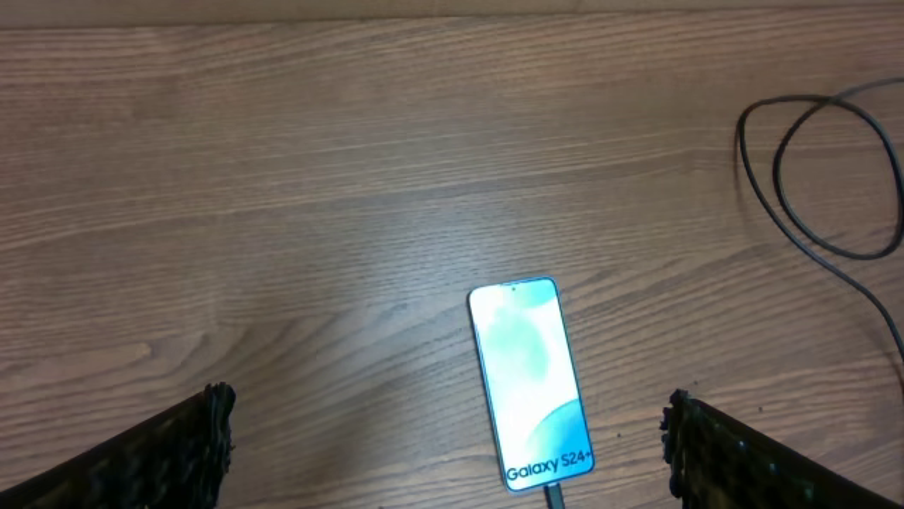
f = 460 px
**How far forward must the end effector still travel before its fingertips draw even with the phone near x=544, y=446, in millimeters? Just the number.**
183

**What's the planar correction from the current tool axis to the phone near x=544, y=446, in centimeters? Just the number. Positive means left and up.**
(-7, -22)

